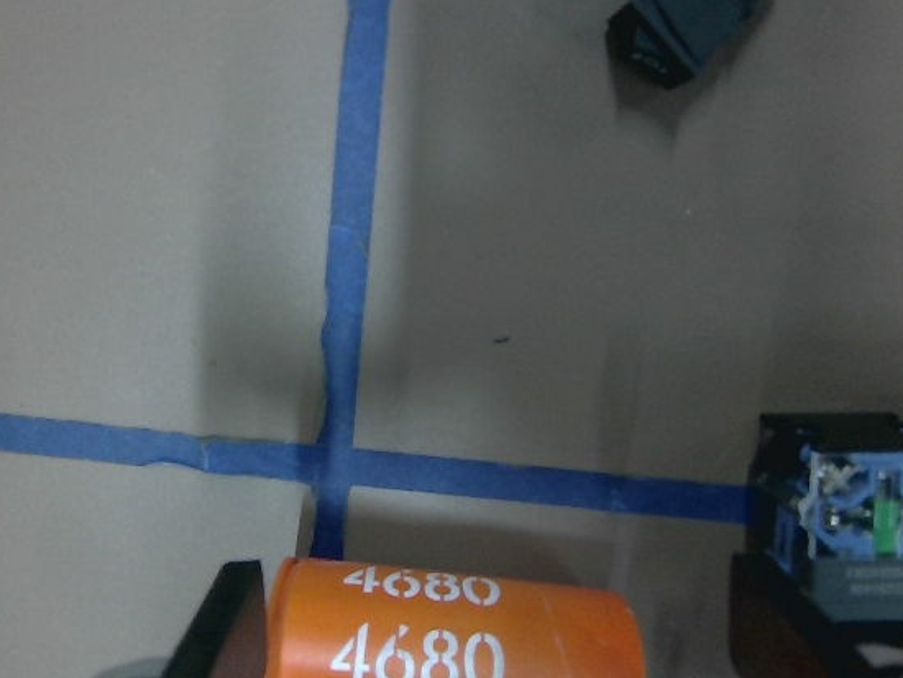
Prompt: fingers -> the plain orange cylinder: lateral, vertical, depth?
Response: Left: 1.0 inches / down: 0.3 inches / back: 0.3 inches.

